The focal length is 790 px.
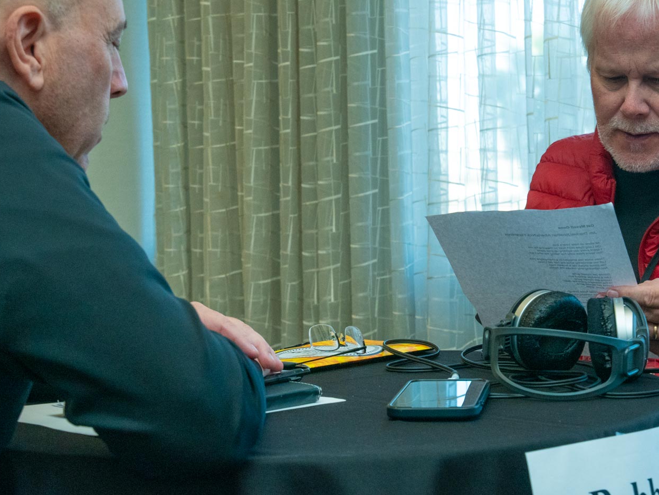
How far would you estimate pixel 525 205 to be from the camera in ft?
5.88

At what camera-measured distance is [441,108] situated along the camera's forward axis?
2.19m

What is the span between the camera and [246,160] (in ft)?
8.19

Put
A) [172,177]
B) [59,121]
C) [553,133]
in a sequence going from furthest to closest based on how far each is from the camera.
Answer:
1. [172,177]
2. [553,133]
3. [59,121]

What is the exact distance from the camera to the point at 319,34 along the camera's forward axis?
2.34 m

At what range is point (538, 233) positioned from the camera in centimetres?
100

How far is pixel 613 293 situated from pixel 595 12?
58 centimetres

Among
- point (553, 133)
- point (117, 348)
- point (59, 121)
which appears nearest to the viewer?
point (117, 348)

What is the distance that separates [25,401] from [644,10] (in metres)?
1.10

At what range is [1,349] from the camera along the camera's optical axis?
2.25ft

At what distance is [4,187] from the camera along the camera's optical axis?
2.21 feet

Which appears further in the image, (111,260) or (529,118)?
(529,118)

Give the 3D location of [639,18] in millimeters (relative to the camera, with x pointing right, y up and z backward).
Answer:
(522, 386, -1289)

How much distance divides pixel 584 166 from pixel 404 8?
3.09ft

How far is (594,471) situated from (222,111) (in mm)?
2042

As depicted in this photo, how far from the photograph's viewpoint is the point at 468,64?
2167mm

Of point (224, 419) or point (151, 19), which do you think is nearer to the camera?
point (224, 419)

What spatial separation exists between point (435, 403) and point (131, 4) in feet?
7.84

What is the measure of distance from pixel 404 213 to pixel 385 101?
34 cm

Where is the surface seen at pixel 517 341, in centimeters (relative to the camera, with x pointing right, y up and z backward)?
(24, -12, -99)

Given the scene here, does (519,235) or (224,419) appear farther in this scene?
(519,235)

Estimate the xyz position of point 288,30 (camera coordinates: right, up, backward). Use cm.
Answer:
(-13, 67, -241)

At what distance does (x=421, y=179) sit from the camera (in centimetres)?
228
